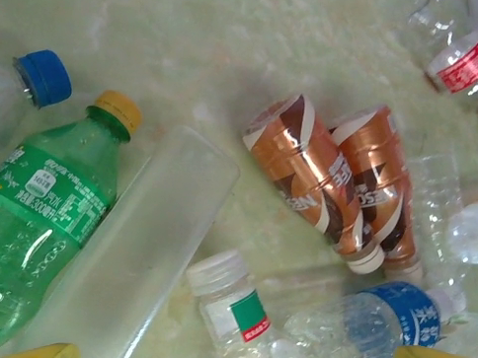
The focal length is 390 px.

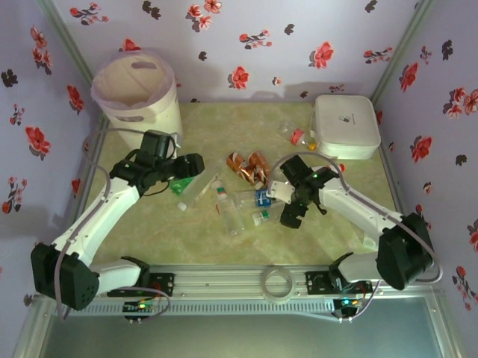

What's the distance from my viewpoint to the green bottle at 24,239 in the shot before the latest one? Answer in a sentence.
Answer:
The green bottle at 24,239 in the shot before the latest one sits 19.7 cm from the camera.
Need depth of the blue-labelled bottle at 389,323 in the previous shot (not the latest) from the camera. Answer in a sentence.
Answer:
The blue-labelled bottle at 389,323 in the previous shot (not the latest) lies at roughly 30.0 cm from the camera.
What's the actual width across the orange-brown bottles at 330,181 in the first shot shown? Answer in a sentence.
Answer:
To grasp the orange-brown bottles at 330,181 in the first shot shown, the gripper must open about 5.4 cm.
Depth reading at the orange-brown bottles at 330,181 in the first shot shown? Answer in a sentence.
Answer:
The estimated depth of the orange-brown bottles at 330,181 in the first shot shown from the camera is 29.0 cm.
